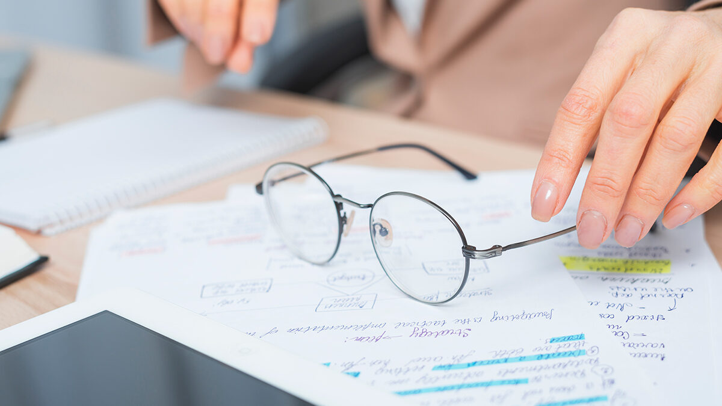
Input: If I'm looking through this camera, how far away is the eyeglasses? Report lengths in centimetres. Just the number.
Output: 36.5
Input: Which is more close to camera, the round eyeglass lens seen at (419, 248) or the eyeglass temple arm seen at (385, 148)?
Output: round eyeglass lens
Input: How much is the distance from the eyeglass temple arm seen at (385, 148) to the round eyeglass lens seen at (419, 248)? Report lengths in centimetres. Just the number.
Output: 11.3
